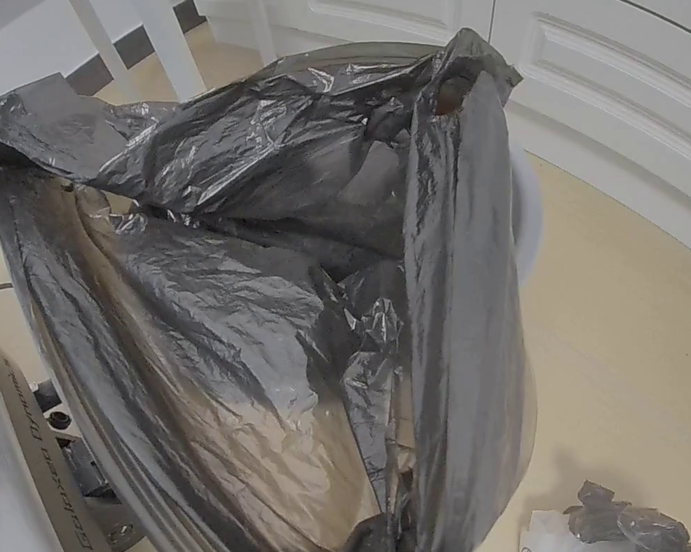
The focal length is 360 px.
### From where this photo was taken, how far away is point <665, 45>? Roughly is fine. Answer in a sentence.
Seen from the camera, point <665, 45> lies at a depth of 26 centimeters.

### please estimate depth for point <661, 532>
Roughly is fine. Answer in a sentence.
The picture puts point <661, 532> at a depth of 15 centimeters.

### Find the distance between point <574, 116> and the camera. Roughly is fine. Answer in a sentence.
From the lens, point <574, 116> is about 41 centimeters away.

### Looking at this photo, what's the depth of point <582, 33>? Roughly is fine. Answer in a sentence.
Point <582, 33> lies at roughly 33 centimeters from the camera.

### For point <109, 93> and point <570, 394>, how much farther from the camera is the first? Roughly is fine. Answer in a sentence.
Seen from the camera, point <109, 93> lies further off than point <570, 394> by about 56 centimeters.

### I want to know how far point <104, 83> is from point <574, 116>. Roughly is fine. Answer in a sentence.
A string stretched from point <104, 83> to point <574, 116> would measure 118 centimeters.

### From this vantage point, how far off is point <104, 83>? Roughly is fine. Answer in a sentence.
From the look of it, point <104, 83> is 92 centimeters from the camera.

